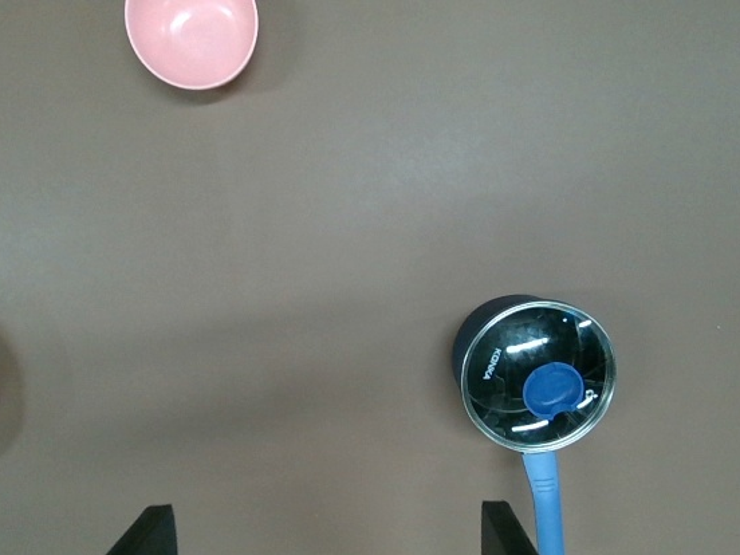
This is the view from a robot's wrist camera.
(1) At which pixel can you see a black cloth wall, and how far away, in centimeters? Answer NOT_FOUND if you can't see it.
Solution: NOT_FOUND
